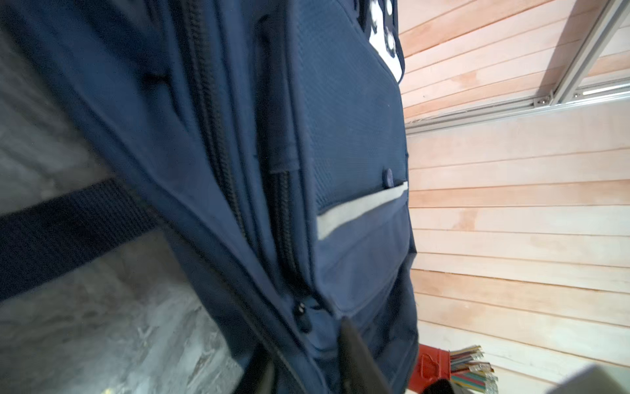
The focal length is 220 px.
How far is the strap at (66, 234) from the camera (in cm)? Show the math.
True span ≈ 2.4 cm
Edge pixels: (52, 199), (79, 265)
Span in the image = √((79 − 52)² + (265 − 199)²) = 71 px
Distance = focal length × true span / span in the image = 220 × 2.4 / 71 = 7.4 cm
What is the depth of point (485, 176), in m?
0.656
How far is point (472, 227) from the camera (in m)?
0.649
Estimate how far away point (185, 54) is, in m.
0.062
